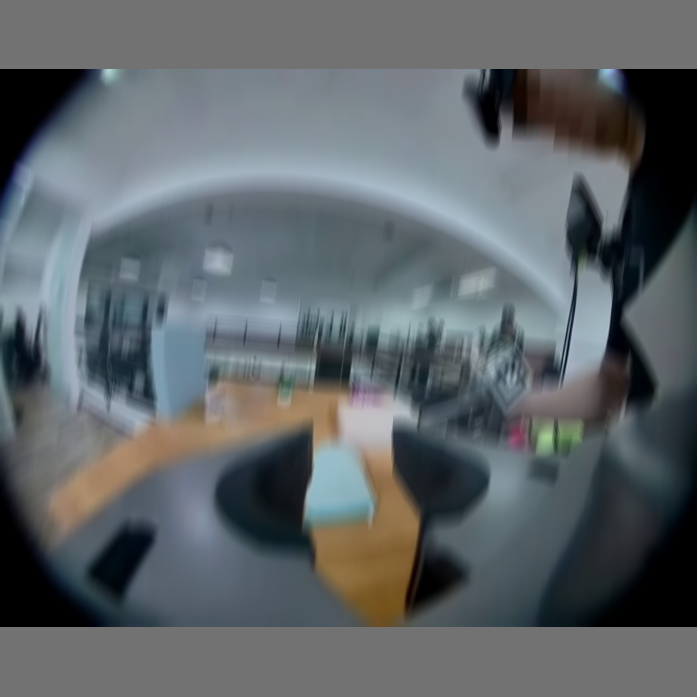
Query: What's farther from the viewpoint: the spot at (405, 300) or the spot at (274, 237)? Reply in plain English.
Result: Of the spot at (405, 300) and the spot at (274, 237), the one with the larger depth is the spot at (405, 300).
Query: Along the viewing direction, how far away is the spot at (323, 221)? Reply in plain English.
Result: In camera coordinates, the spot at (323, 221) has a depth of 9.6 feet.
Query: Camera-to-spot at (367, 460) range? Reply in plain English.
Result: Along the camera's viewing axis, the spot at (367, 460) is 1.3 feet out.
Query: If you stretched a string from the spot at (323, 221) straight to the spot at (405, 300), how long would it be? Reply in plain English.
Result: The straight-line distance between the spot at (323, 221) and the spot at (405, 300) is 13.9 feet.
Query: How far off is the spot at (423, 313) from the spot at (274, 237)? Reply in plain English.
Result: Taking depth into account, the spot at (274, 237) and the spot at (423, 313) are 19.1 feet apart.
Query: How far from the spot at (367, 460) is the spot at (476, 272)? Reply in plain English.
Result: The direct distance between the spot at (476, 272) and the spot at (367, 460) works out to 18.0 feet.
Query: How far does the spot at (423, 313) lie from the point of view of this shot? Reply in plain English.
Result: From the lens, the spot at (423, 313) is about 20.8 feet away.
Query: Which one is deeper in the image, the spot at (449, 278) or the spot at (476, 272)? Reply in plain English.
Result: Ranking the spot at (476, 272) and the spot at (449, 278) by depth, the farther comes out as the spot at (449, 278).
